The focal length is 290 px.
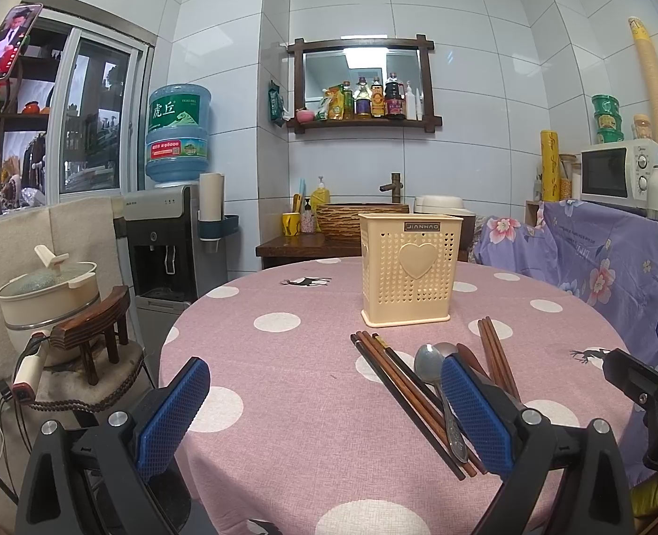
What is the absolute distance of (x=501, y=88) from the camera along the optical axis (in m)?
1.139

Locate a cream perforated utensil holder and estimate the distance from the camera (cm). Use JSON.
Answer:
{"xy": [408, 271], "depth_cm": 38.5}

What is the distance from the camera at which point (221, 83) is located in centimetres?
100.2

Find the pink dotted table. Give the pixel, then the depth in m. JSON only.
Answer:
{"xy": [306, 421], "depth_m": 0.224}

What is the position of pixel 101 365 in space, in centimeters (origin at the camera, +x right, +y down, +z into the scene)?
(-46.0, 19.6, 42.4)

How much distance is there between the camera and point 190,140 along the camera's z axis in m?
0.901

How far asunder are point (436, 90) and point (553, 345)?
1400mm

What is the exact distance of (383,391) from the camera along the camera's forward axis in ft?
0.860

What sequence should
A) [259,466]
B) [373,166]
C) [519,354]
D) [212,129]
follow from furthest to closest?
[373,166] → [212,129] → [519,354] → [259,466]

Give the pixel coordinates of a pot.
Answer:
(50, 289)

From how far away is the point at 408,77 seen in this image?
123.9 cm

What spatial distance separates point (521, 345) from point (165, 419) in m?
0.402

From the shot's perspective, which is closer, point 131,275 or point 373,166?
point 131,275

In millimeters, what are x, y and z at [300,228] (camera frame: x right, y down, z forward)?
(-136, -185, 1372)

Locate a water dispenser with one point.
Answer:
(162, 242)

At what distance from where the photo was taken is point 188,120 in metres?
0.872

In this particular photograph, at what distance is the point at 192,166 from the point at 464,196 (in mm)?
1266

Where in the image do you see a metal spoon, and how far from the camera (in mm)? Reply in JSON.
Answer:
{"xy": [430, 367], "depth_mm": 275}

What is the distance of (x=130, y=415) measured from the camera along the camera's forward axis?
61 millimetres

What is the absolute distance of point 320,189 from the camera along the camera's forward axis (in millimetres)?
1391

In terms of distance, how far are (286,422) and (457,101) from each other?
5.167 feet

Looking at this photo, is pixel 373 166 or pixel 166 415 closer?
pixel 166 415
